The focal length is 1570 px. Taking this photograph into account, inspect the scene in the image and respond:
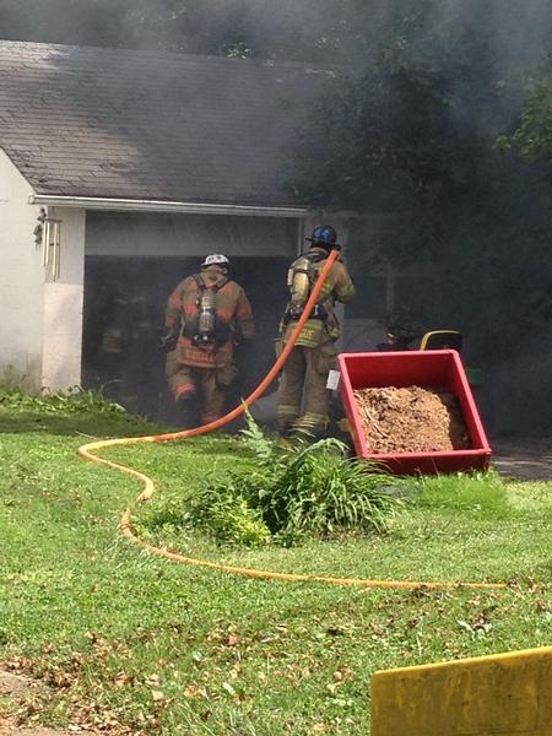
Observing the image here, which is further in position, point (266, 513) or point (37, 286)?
point (37, 286)

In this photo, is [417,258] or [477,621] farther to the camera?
[417,258]

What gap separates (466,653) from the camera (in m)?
6.40

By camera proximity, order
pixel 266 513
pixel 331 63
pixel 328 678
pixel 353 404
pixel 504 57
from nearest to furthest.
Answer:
pixel 328 678 → pixel 266 513 → pixel 353 404 → pixel 504 57 → pixel 331 63

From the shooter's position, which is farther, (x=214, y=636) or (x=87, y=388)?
(x=87, y=388)

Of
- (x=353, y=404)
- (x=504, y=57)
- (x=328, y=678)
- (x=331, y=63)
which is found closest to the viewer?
(x=328, y=678)

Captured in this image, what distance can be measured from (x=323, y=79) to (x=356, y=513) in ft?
35.9

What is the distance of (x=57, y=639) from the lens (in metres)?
6.85

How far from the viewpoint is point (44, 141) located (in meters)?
17.2

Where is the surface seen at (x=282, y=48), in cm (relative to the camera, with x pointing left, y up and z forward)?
(-9, 447, 2195)

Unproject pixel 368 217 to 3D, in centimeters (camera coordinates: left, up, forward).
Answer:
(-104, 169, 1766)

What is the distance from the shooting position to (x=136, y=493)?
10.7m

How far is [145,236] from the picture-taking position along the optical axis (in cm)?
1750

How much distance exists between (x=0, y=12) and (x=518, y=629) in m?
19.3

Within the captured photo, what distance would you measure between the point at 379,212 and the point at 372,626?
429 inches

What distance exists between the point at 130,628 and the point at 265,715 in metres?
1.27

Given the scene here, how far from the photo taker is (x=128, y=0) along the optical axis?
23.6m

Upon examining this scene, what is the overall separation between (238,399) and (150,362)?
1.27 metres

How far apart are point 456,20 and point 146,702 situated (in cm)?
1058

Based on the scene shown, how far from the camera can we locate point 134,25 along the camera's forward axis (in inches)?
944

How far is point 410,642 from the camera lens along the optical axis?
21.6 feet

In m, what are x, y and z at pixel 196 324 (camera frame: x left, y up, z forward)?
(0.80, 0.44, 15.86)

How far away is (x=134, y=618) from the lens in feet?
23.3
